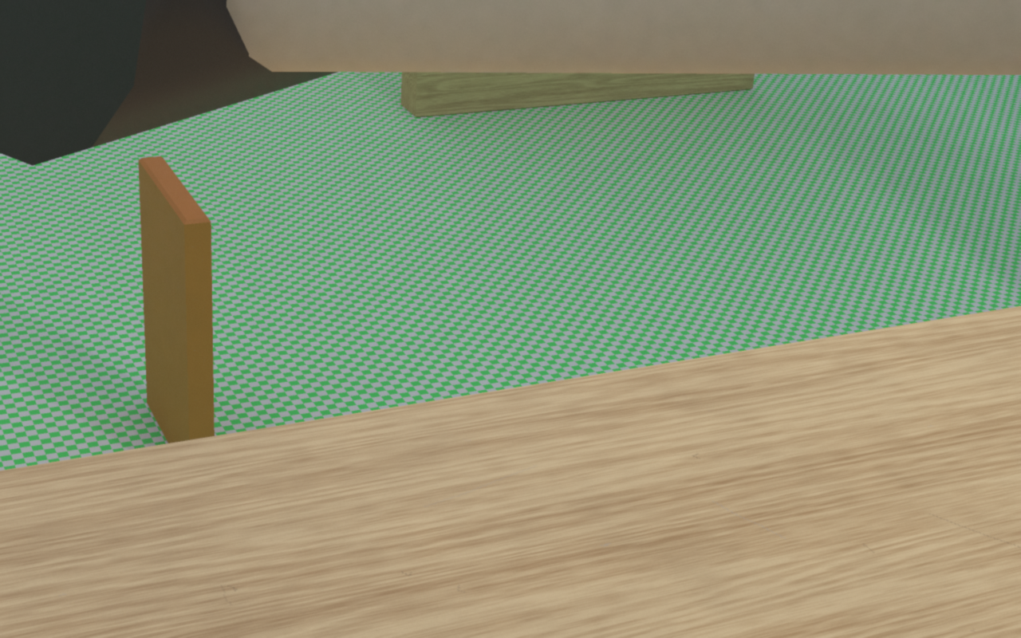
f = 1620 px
range to the spot at pixel <548, 24> ... 11.0 in
the spot at pixel <453, 44> camera distance ... 11.6 in
the spot at pixel <264, 47> camera depth ... 12.5 in
farther from camera (the spot at pixel <746, 611> vs the spot at pixel <329, 83>) ... the spot at pixel <329, 83>
